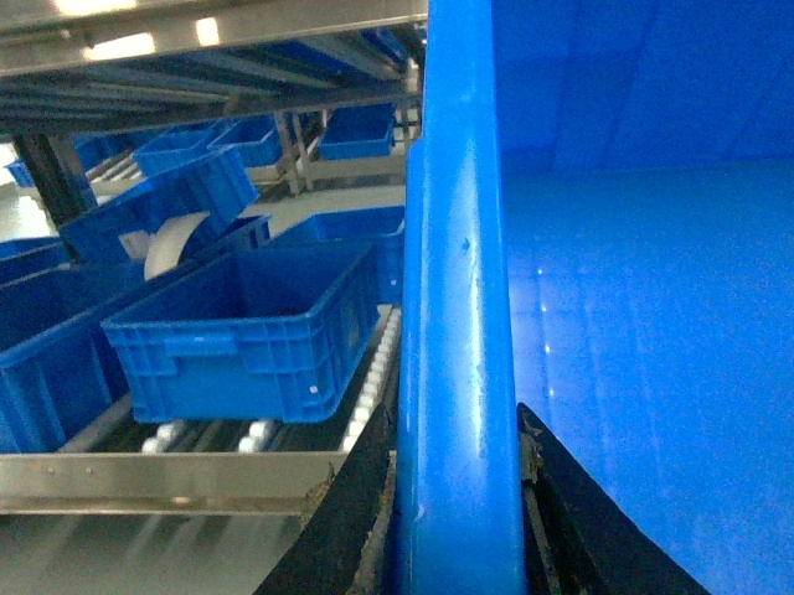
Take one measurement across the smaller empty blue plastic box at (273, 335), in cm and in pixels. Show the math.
True span ~ 46.2 cm
Edge pixels: (113, 348), (374, 327)
Apparent span = sqrt((374 - 113)**2 + (348 - 327)**2) = 262 px
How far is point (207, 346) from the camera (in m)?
0.634
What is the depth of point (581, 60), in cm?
21.2
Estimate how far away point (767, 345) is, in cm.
24.6
